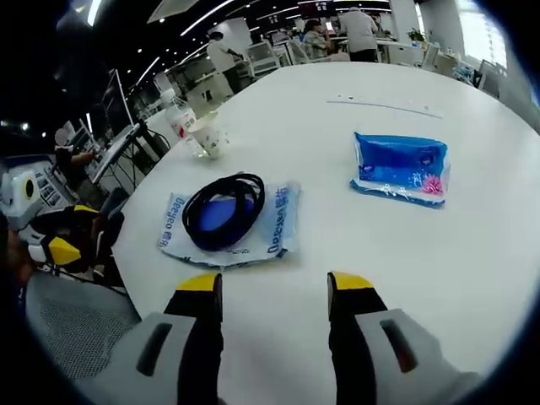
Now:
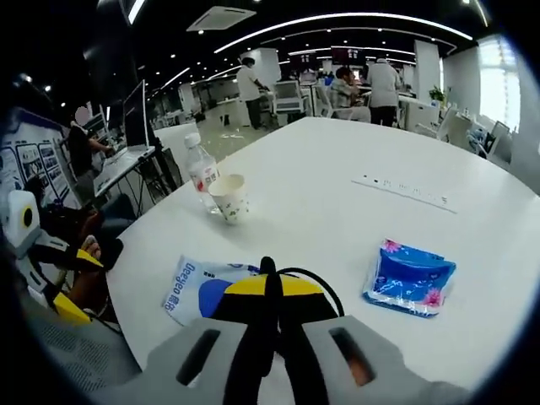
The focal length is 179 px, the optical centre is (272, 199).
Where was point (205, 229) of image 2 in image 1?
[193, 171]
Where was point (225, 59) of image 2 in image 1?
[193, 39]
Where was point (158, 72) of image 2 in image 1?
[129, 70]
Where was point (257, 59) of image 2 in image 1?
[226, 31]
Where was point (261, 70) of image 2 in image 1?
[232, 40]
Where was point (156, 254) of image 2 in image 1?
[152, 208]
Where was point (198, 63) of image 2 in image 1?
[167, 50]
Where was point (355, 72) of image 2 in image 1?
[327, 23]
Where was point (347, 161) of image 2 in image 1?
[321, 89]
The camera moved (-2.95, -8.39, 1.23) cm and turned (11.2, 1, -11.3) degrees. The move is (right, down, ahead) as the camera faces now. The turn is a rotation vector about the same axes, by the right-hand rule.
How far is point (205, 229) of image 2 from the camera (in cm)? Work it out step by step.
In image 1: (193, 171)
Lens distortion: too large to triangulate
Depth by eye: about 34.1 cm
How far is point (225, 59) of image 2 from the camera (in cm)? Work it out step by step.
In image 1: (193, 39)
Lens distortion: too large to triangulate
Depth by eye: about 404.1 cm
